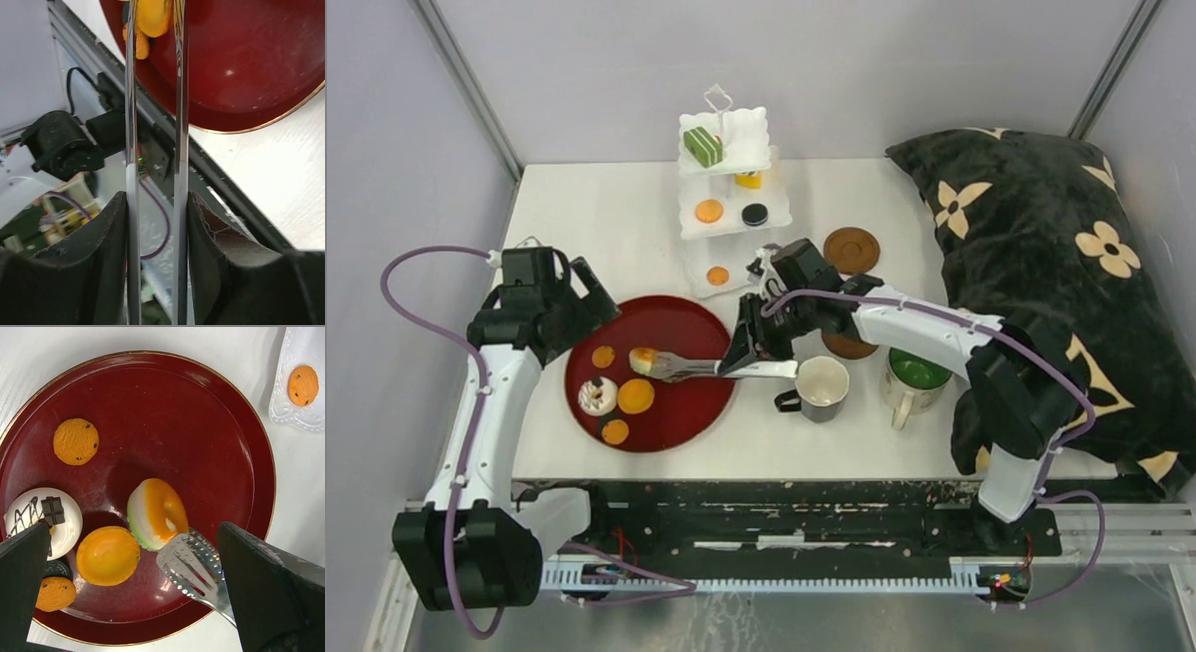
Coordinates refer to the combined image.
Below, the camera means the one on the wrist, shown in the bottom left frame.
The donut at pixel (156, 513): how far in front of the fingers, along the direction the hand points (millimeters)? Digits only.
64
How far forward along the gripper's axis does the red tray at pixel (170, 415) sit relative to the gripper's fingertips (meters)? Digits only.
0.165
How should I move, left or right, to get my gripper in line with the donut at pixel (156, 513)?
right
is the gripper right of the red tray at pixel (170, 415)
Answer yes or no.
no
